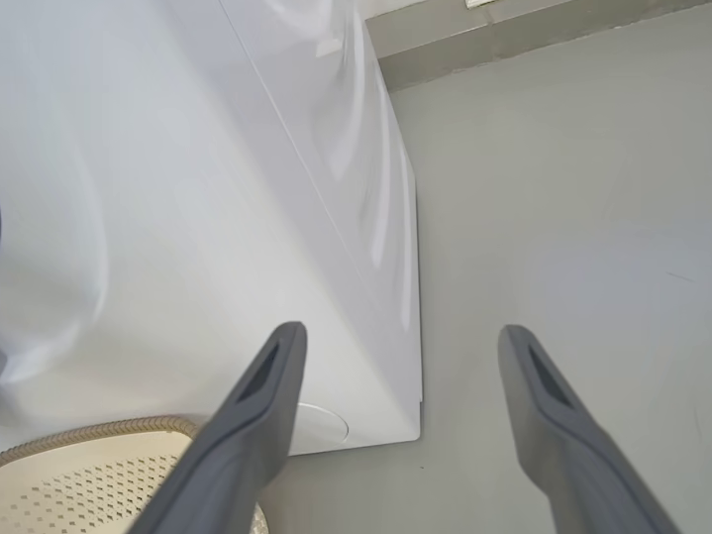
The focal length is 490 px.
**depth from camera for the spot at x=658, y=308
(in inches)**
approximately 16.7 in

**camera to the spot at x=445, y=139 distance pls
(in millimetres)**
approximately 740 mm

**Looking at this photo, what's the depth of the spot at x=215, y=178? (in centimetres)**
approximately 22.8 cm

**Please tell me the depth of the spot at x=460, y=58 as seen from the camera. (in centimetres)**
approximately 82.4 cm

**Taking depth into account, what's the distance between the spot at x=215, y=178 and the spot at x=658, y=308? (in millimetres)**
approximately 405 mm

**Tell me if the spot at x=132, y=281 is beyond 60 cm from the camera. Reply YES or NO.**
NO

